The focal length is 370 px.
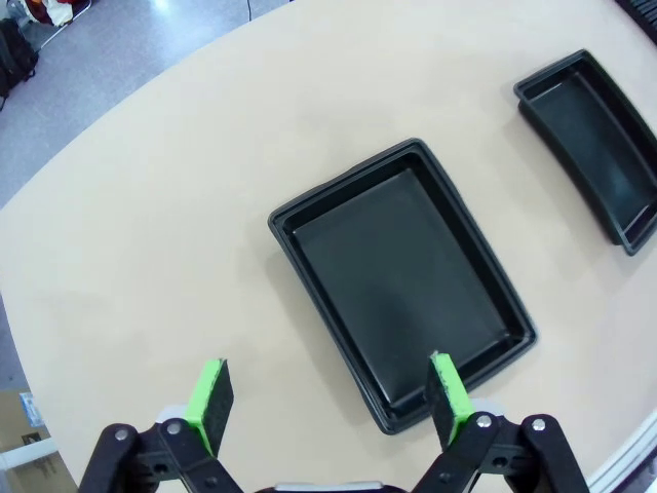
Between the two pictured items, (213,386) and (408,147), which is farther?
(408,147)

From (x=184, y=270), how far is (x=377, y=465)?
23.3cm

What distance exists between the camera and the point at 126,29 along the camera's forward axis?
4.758 ft

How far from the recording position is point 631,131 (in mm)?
288

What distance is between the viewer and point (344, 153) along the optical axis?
31.2 cm

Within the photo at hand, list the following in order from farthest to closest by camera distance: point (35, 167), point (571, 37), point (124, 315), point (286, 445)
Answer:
point (35, 167), point (571, 37), point (124, 315), point (286, 445)

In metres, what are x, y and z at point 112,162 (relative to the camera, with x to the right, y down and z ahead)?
(-0.224, -0.091, 0.329)

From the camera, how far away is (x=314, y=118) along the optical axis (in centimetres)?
31.9

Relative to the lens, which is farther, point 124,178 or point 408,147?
point 124,178

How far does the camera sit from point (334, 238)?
0.979ft

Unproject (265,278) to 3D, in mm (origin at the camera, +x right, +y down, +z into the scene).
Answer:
(-52, 23, 298)

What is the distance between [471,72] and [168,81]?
1.031 ft

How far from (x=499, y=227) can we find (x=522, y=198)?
0.037 m

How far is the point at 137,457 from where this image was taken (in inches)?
3.35

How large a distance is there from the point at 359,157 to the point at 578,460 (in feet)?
1.159

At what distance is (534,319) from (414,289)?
0.366 feet

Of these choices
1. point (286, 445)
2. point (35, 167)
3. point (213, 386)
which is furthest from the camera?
point (35, 167)

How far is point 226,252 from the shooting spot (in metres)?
0.304

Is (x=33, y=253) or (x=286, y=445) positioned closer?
(x=286, y=445)

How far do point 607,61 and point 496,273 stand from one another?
33.2 cm

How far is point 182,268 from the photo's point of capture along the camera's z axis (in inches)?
11.98

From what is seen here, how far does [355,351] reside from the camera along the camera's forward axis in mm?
275

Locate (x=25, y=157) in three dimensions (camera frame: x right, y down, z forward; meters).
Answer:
(-1.539, -0.471, 1.366)
